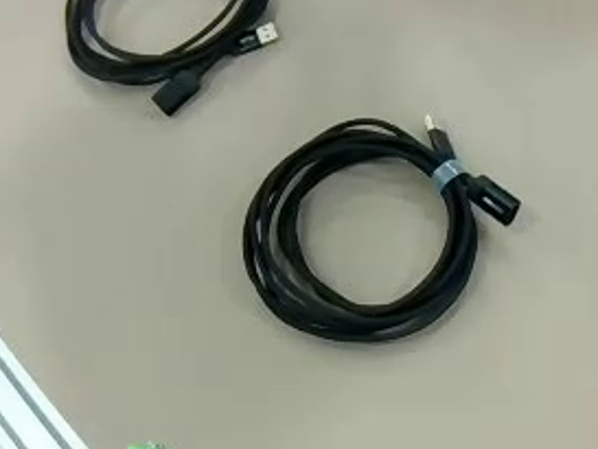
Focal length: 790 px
How far off is the surface at (237, 33) from whoever took this picture, in inches? -> About 21.1 inches
How far off is the surface at (163, 97) from whoever took this picture, in inches? -> About 20.8 inches
How far off is the surface at (467, 215) from whoever took this picture, in inches? -> About 17.6 inches
How far off is the surface at (136, 434) from whoever took this picture, in inches? -> About 17.6 inches
How far off is the surface at (228, 242) from whoever took this picture, in inches? -> About 19.2 inches
How far off is the surface at (478, 421) from whoever took this picture, in inches? -> About 16.4 inches
How far away from the viewer does the surface at (441, 375) sit, in inches? -> About 17.0 inches
